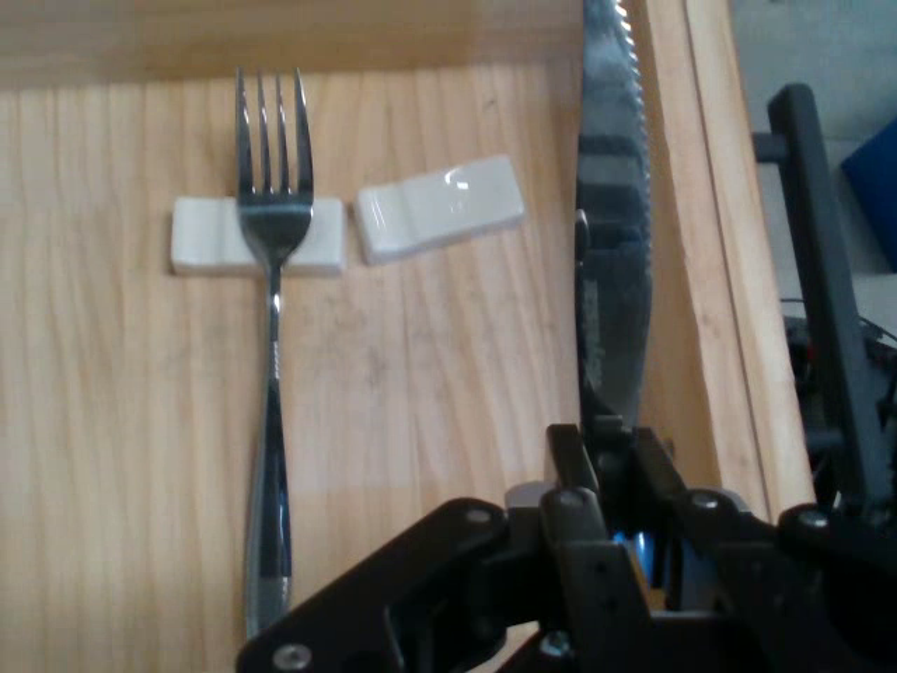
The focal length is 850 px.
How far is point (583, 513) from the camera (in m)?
0.14
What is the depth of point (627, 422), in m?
0.18
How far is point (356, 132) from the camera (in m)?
0.40
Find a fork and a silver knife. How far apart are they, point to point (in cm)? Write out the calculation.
Fork: at (275, 216), depth ≈ 36.7 cm
Silver knife: at (611, 167), depth ≈ 16.8 cm
Difference in the image plane ≈ 10.9 cm
Depth difference = 36.7 - 16.8 = 19.9 cm
Total distance = √(difference in the image plane² + depth difference²) = √(10.9² + 19.9²) = 22.7 cm
